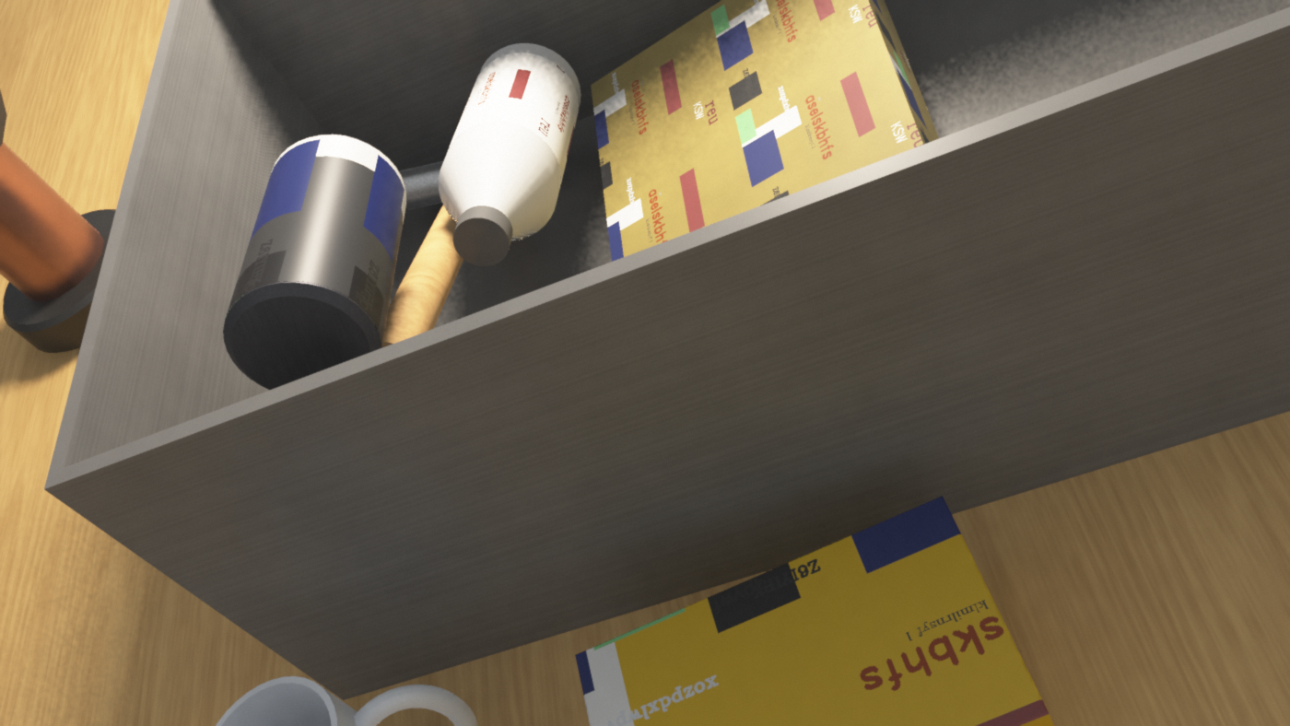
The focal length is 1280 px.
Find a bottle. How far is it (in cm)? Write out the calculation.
Position in the image: (510, 151)
Edges: (454, 134), (562, 176)
Apparent size = sqrt((562 - 454)**2 + (176 - 134)**2) = 116 px
Real size ~ 6.5 cm
Distance from the camera = focal length * real size / apparent size = 1280 * 6.5 / 116 = 71.7 cm
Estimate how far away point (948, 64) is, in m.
0.781
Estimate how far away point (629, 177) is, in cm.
75.0
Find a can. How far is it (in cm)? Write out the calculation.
Position in the image: (317, 262)
Edges: (246, 252), (393, 277)
Apparent size = sqrt((393 - 246)**2 + (277 - 252)**2) = 149 px
Real size ~ 6.3 cm
Distance from the camera = focal length * real size / apparent size = 1280 * 6.3 / 149 = 54.1 cm
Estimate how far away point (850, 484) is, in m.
0.575
